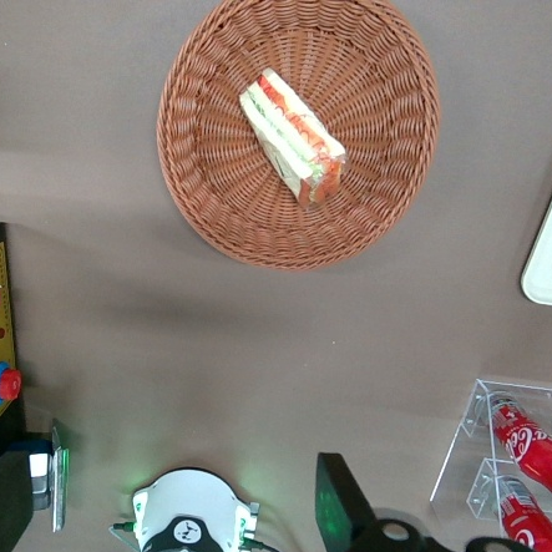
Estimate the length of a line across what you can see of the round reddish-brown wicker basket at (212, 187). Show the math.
Physical size ≈ 29.2 cm
Opposite edges: (157, 135), (437, 135)
Apparent size = 437 − 157 = 280 px
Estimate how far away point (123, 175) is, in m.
0.590
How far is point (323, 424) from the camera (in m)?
0.710
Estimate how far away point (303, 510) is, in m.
0.777
